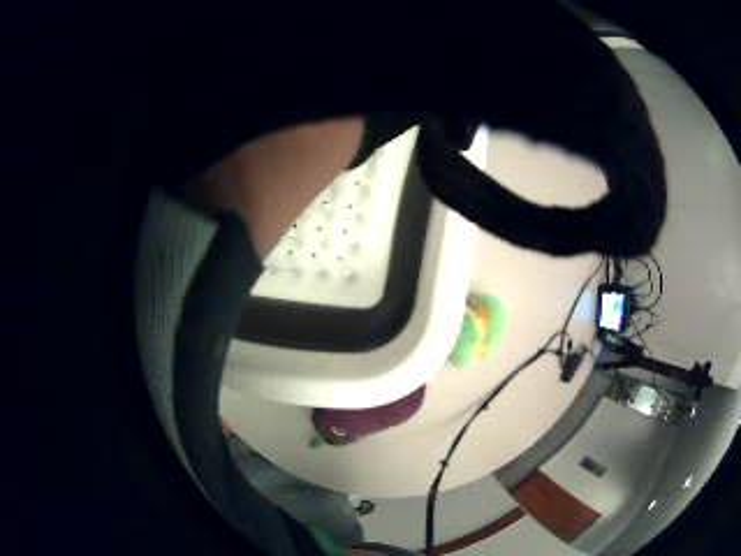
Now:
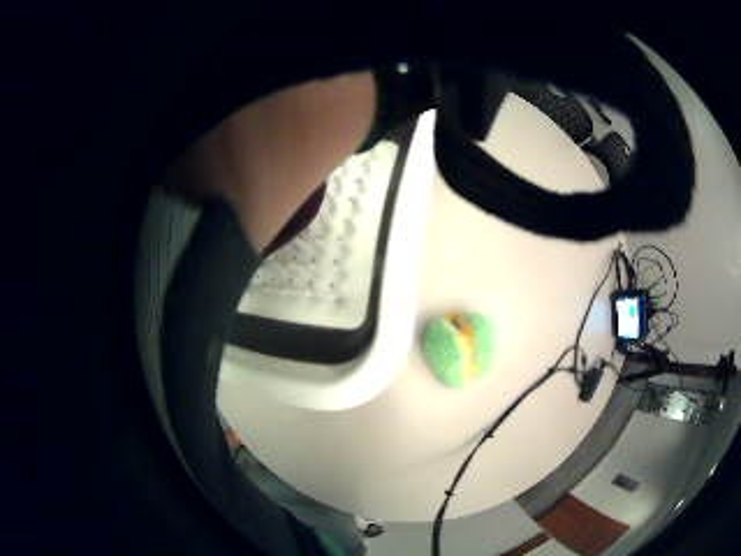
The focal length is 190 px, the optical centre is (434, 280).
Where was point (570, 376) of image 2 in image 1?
[556, 358]
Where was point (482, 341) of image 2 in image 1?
[496, 323]
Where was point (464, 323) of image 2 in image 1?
[480, 305]
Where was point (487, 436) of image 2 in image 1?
[481, 410]
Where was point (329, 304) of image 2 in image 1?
[343, 281]
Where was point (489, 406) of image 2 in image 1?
[487, 382]
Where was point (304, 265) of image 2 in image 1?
[313, 236]
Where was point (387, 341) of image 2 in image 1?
[440, 333]
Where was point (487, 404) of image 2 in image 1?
[485, 380]
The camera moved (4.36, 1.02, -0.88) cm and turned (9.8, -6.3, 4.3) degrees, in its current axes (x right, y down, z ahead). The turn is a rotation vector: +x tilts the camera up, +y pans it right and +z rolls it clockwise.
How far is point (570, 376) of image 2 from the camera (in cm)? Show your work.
Match in image 1: (556, 358)
Lens distortion: too large to triangulate
Depth ≈ 28.7 cm
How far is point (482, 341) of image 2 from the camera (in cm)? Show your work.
Match in image 1: (496, 323)
Lens distortion: small
Without the rotation = (496, 323) rotated by (-9.8, 6.3, -4.3) degrees = (529, 356)
Shift in x = 529 − 482 = 47 px
Pixels from centre = 529 − 434 = 95 px
Depth = (focal length × move right − pixels from centre × move ahead) / shift = (190 × 4.36 − 95 × (-0.88)) / 47 = (828.4 − (-83.6)) / 47 = 912 / 47 = 19.4 cm
